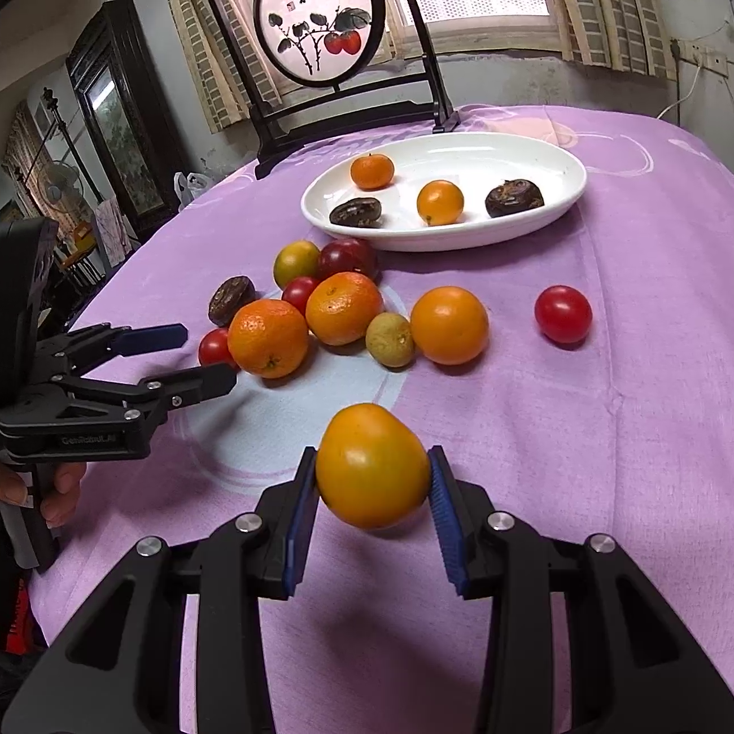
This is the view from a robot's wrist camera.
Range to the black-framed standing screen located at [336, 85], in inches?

17.1in.

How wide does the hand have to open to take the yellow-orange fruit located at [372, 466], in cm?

3.9cm.

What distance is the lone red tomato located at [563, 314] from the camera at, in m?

0.146m.

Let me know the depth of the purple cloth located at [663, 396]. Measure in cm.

11.8cm.

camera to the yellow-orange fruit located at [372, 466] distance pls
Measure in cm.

9.8cm.

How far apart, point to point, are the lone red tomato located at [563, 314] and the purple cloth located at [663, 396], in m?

0.064m.

